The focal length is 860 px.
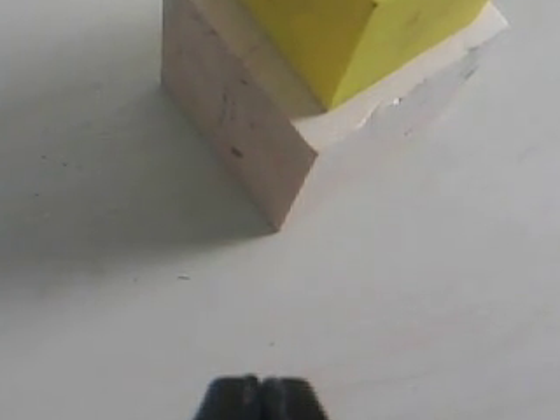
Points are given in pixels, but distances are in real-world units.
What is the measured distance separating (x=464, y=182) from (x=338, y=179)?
0.212ft

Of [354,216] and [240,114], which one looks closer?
[240,114]

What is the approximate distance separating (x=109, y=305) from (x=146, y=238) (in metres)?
0.028

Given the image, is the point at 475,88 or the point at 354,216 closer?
the point at 354,216

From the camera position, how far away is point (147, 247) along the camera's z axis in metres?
0.315

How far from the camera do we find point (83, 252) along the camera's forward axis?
0.311 metres

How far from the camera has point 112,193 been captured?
1.049 ft

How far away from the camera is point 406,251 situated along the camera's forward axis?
1.081 feet

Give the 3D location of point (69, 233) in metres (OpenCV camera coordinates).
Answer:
(-0.077, 0.009, 0.312)

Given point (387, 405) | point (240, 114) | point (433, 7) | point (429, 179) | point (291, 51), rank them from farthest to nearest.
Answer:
point (429, 179) → point (387, 405) → point (240, 114) → point (291, 51) → point (433, 7)

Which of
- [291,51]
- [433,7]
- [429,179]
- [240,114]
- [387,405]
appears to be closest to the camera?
[433,7]

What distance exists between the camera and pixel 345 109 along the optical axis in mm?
257

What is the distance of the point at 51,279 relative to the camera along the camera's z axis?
1.003ft

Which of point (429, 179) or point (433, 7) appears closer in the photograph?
point (433, 7)

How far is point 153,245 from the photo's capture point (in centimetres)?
31.5

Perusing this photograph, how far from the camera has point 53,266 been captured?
0.307 m

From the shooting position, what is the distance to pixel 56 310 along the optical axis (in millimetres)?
303

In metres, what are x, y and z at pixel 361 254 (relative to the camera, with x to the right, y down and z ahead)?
(0.031, 0.017, 0.326)

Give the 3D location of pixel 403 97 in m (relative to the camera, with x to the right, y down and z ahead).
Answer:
(0.037, -0.034, 0.263)

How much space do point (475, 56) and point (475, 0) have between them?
0.113 ft

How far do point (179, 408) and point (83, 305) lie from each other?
5.0cm

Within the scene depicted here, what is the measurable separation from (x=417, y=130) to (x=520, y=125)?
5.4cm

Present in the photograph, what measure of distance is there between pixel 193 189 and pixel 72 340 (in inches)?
2.79
